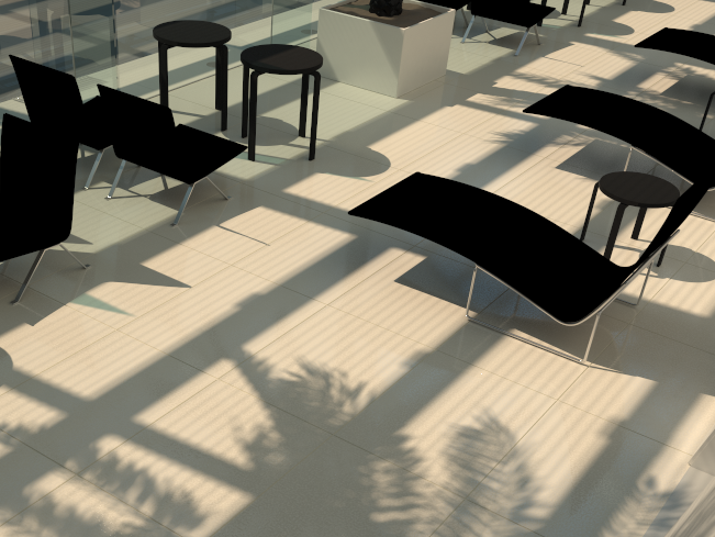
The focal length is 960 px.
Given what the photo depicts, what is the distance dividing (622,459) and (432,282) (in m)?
2.05

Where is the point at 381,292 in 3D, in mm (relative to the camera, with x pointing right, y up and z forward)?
(162, -168, 6637)

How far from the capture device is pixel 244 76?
8618 millimetres

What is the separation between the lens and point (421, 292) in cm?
669

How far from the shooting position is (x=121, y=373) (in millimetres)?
5514

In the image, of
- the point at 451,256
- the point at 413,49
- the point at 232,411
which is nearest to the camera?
the point at 232,411

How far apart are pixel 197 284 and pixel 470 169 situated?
10.2ft

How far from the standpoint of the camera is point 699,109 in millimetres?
10518

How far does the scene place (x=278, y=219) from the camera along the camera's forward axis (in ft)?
24.6

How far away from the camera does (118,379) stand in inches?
215

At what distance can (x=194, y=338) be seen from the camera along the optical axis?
5.92 meters

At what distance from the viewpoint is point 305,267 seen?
270 inches

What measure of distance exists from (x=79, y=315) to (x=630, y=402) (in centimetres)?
342

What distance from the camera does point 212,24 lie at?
902cm

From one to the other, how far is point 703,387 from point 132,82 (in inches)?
231

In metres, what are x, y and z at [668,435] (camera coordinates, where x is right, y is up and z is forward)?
(1.75, -0.94, 5.49)

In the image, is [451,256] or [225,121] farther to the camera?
[225,121]

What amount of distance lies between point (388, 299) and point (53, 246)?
223cm

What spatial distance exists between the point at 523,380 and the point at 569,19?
8.40 metres

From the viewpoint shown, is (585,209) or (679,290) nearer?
(679,290)

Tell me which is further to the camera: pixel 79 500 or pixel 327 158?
pixel 327 158

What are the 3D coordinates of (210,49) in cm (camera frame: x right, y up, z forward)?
(-149, 214, 1013)

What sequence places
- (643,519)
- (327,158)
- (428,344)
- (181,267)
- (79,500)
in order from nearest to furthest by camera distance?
(79,500)
(643,519)
(428,344)
(181,267)
(327,158)
